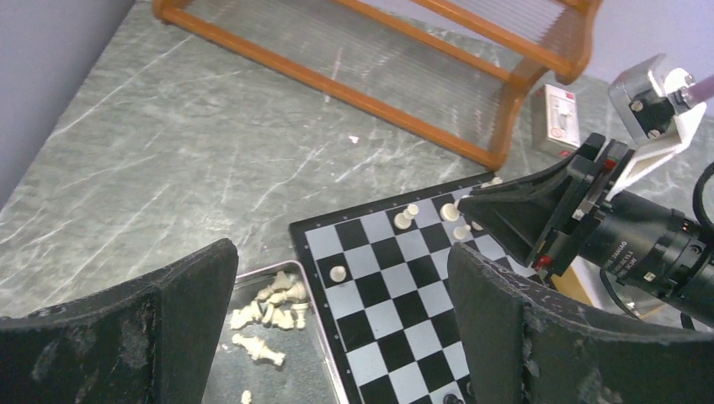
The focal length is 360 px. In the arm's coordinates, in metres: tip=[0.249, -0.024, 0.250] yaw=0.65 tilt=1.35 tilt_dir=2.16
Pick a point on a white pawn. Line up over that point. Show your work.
White pawn: at (276, 317)
Going straight down, the gripper lands at: (290, 325)
Error right in the picture ≈ -0.014 m
Error up in the picture ≈ 0.006 m
Picture right, in the arm's axes = (cos(yaw), sin(yaw)) = (cos(0.65), sin(0.65)) = (0.796, 0.605)
Picture up, in the arm's axes = (-sin(yaw), cos(yaw)) = (-0.605, 0.796)
Move = error right * picture right + error up * picture up = -0.014 * (0.796, 0.605) + 0.006 * (-0.605, 0.796) = (-0.015, -0.004) m
Goal = tip + move = (0.249, -0.024) + (-0.015, -0.004) = (0.234, -0.028) m
Distance to move = sqrt((-0.015)^2 + (-0.004)^2) = 0.016 m
Already lined up (within 0.02 m)? 0.016 < 0.02, so yes
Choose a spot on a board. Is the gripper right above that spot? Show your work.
Board: at (385, 310)
Going straight down, the gripper lands at: (290, 325)
Error right in the picture ≈ 0.095 m
Error up in the picture ≈ 0.017 m
Picture right, in the arm's axes = (cos(yaw), sin(yaw)) = (cos(0.65), sin(0.65)) = (0.796, 0.605)
Picture up, in the arm's axes = (-sin(yaw), cos(yaw)) = (-0.605, 0.796)
Move = error right * picture right + error up * picture up = 0.095 * (0.796, 0.605) + 0.017 * (-0.605, 0.796) = (0.065, 0.071) m
Goal = tip + move = (0.249, -0.024) + (0.065, 0.071) = (0.314, 0.047) m
Distance to move = sqrt(0.065^2 + 0.071^2) = 0.096 m
Lined up (within 0.02 m)? 0.096 >= 0.02, so no
